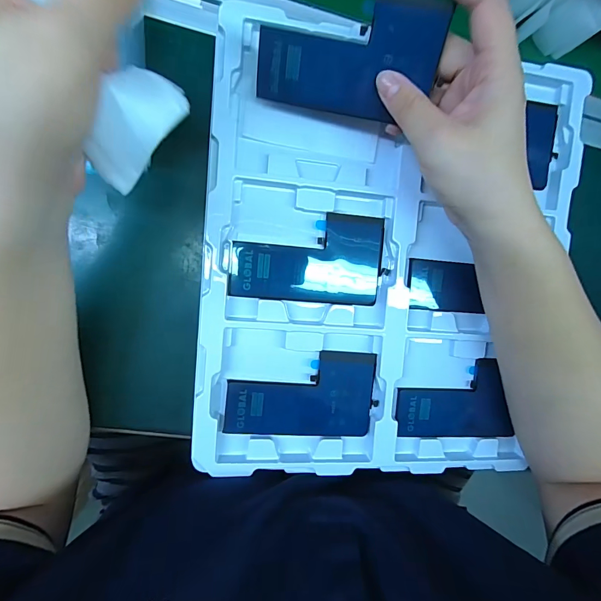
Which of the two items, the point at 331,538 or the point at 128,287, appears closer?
the point at 331,538

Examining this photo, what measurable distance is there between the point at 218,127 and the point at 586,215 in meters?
0.390

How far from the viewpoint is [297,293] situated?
0.272m

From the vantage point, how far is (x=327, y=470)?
0.278 meters

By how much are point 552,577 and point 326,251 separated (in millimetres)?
242

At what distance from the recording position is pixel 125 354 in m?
0.290

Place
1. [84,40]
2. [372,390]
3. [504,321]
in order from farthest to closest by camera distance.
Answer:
1. [372,390]
2. [504,321]
3. [84,40]

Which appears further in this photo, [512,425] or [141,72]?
[512,425]

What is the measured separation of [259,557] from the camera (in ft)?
0.658

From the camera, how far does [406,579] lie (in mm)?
195

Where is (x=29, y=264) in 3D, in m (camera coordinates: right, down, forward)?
(-0.124, -0.016, 0.175)

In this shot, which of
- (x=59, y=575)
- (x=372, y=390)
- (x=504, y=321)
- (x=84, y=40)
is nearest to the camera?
(x=84, y=40)

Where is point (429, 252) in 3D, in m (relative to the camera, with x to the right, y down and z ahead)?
(0.099, -0.036, 0.281)

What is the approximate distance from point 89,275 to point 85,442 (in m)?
0.120

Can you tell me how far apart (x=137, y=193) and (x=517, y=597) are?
1.128 feet

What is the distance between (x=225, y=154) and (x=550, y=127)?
0.843ft

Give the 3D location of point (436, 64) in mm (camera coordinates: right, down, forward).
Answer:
(81, -140, 218)

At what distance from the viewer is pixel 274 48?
228 mm

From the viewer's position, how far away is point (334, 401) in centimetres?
28.0

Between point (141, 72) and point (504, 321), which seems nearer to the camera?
point (141, 72)

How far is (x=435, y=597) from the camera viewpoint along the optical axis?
190 millimetres

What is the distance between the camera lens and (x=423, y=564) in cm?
20.6

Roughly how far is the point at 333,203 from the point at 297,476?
20.1 centimetres
